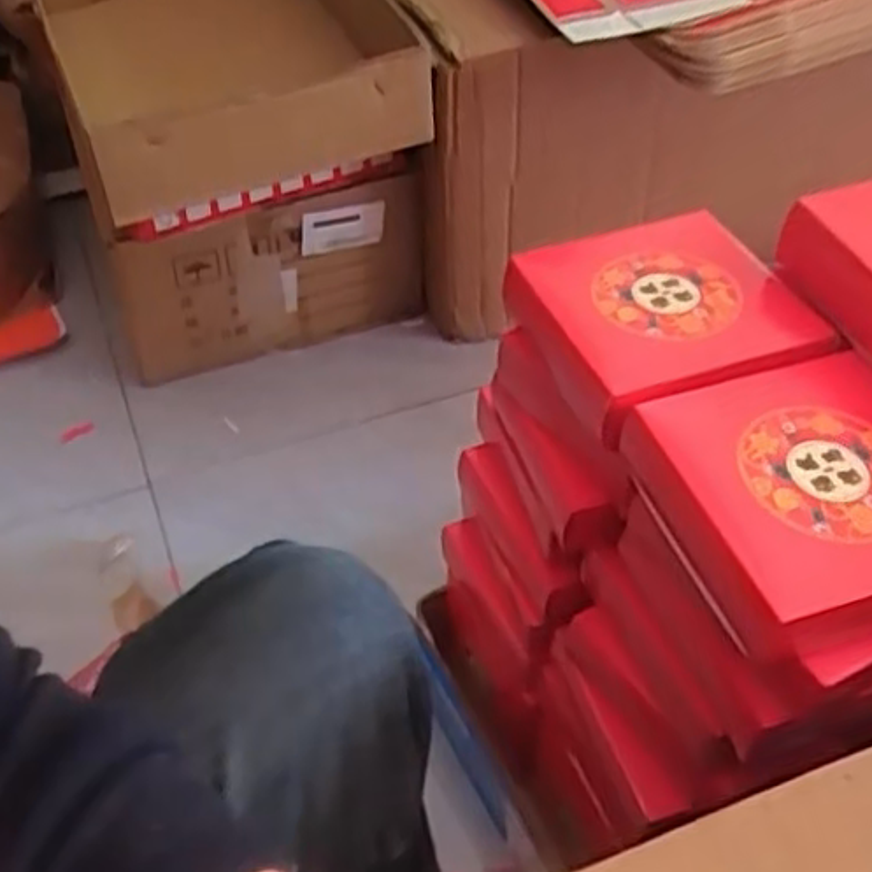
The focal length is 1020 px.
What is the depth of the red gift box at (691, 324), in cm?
57.9
